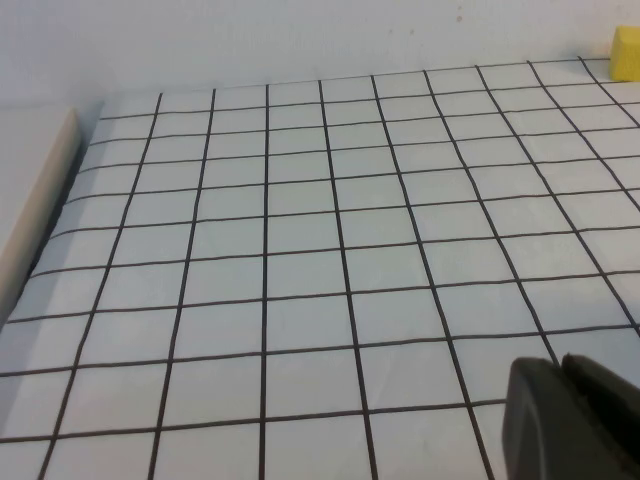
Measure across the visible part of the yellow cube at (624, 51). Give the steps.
True size ~ 5.1 cm
Edge pixels: (624, 26), (624, 80)
Size in the image = 80 - 26 = 54 px
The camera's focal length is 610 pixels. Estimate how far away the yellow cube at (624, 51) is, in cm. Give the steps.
Distance = focal length * true size / size in the image = 610 * 5.1 / 54 = 57.6 cm
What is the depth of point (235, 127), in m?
0.57
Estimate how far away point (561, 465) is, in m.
0.08
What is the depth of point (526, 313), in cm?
37.8
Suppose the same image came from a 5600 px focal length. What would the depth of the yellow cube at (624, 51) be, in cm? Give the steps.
Distance = focal length * true size / size in the image = 5600 * 5.1 / 54 = 528.9 cm
